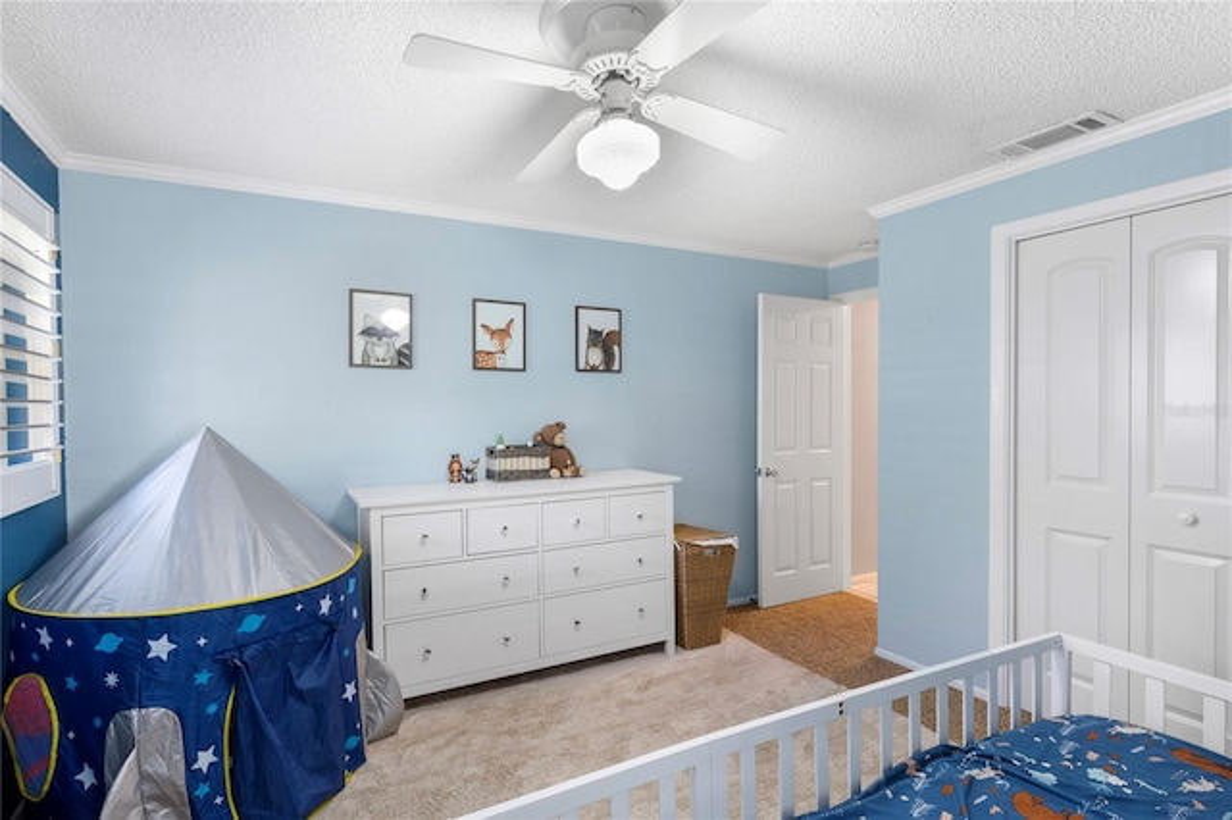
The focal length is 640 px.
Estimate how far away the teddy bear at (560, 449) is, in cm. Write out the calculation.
Edges: (547, 423), (565, 477)
Physical size ≈ 30.2 cm
Apparent size = √((565 - 547)² + (477 - 423)²) = 57 px
Depth = focal length · physical size / apparent size = 640 · 30.2 / 57 = 339.1 cm
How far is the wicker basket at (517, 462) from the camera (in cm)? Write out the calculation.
Edges: (485, 464), (550, 461)
Physical size ≈ 33.7 cm
Apparent size = √((550 - 485)² + (464 - 461)²) = 65 px
Depth = focal length · physical size / apparent size = 640 · 33.7 / 65 = 331.8 cm
